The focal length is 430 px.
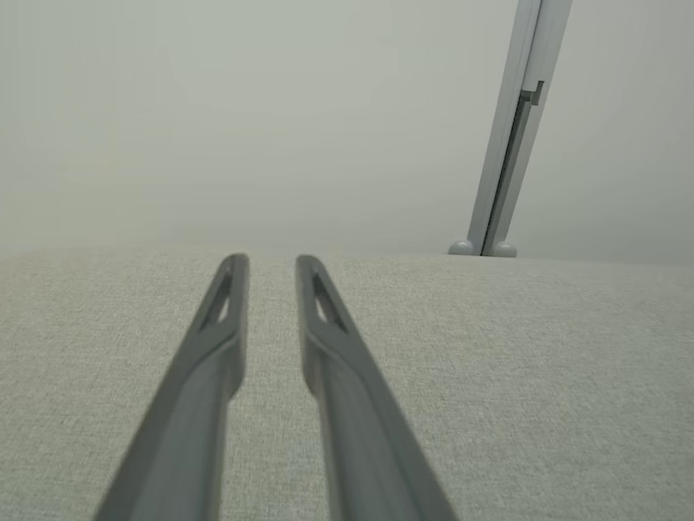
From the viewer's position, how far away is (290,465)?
236 millimetres

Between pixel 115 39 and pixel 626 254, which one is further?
pixel 626 254

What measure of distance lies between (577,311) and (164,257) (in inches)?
15.68

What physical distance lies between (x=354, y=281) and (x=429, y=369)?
0.421 ft

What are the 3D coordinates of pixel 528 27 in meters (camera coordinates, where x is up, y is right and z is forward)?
(0.328, 0.254, 0.620)

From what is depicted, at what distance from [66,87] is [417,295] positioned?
0.65m

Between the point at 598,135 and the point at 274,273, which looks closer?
the point at 274,273

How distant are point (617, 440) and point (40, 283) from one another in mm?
473

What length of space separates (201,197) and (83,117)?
23.7 cm

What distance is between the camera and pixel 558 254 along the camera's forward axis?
801 mm

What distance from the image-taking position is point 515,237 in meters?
0.79

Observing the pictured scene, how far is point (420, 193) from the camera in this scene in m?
0.74

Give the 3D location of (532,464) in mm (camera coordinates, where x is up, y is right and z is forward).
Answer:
(-110, 99, 252)

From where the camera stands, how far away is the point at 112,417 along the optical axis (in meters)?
0.25

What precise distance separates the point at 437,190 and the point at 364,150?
0.464ft

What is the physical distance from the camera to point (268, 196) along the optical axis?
73.7 centimetres

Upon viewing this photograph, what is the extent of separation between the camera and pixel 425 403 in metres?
0.28

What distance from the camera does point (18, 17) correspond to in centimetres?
57.1

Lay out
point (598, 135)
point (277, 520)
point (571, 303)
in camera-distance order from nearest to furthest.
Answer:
point (277, 520) → point (571, 303) → point (598, 135)

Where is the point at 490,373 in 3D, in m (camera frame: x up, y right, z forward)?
(-0.075, 0.095, 0.309)

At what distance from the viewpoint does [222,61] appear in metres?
0.62

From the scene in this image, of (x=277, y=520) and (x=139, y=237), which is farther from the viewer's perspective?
(x=139, y=237)

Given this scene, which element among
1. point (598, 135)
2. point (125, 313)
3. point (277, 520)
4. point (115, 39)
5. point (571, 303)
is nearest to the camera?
point (277, 520)
